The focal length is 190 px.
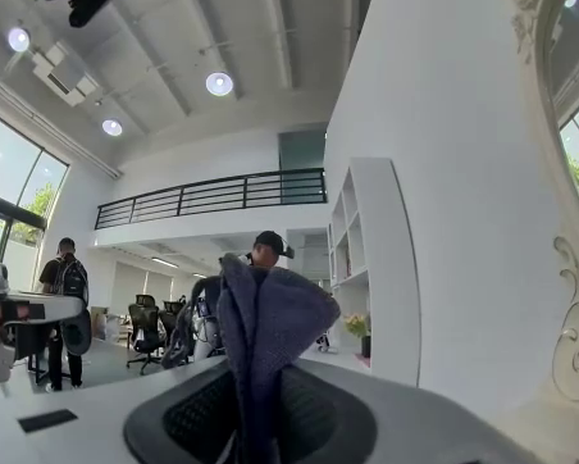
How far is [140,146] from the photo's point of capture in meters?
4.716

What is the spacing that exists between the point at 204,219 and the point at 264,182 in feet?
4.762

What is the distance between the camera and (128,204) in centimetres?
406.5

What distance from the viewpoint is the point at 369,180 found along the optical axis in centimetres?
109.6

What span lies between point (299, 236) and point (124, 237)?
4.086 metres

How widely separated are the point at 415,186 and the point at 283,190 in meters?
3.142

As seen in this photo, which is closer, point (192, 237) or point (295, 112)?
point (192, 237)

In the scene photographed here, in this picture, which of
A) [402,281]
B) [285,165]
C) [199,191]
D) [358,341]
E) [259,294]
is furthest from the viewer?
[285,165]

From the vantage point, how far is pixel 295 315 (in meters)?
0.093

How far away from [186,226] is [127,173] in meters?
3.337

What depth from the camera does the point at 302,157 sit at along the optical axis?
4.756 m

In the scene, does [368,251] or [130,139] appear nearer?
[368,251]

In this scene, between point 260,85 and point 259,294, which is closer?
point 259,294

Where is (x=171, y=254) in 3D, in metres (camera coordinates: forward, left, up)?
(4.957, 3.467, -0.599)

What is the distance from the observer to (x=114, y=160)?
4.653 meters

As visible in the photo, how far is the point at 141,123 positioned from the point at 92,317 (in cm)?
590.8

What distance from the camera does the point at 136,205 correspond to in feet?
13.189

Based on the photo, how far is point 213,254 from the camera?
204.91 inches

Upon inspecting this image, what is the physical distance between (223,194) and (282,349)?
4.185 meters

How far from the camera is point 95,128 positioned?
3760 mm

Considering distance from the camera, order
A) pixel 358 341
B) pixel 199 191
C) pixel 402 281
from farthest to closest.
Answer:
pixel 199 191 > pixel 358 341 > pixel 402 281

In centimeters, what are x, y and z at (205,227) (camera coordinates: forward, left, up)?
(352.6, 162.1, 11.6)

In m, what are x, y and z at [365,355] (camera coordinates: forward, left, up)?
(1.004, -0.484, -0.717)
